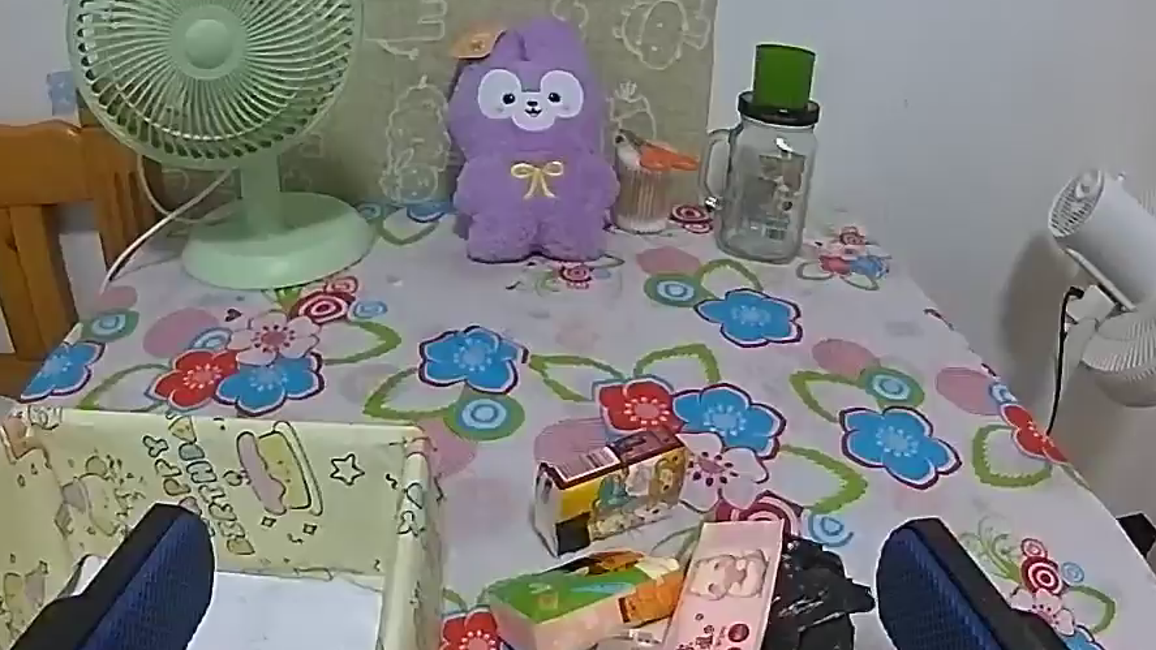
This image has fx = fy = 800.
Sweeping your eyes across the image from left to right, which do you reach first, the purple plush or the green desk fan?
the green desk fan
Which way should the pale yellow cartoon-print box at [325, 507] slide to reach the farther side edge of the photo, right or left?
right
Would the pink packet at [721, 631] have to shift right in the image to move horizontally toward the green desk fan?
no
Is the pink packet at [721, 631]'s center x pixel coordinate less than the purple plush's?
no
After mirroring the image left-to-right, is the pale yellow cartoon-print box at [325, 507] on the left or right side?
right
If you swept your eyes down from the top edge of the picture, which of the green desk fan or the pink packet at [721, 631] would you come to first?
the green desk fan
